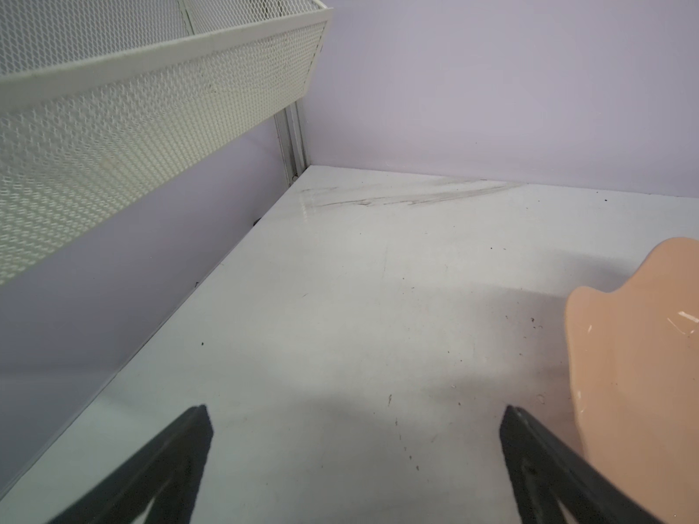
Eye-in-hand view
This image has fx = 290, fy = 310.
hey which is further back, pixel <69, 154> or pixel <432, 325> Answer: pixel <432, 325>
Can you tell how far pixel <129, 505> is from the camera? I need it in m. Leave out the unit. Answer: 0.064
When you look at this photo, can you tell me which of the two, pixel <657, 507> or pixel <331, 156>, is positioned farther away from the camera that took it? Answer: pixel <331, 156>
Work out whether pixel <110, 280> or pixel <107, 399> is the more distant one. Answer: pixel <110, 280>
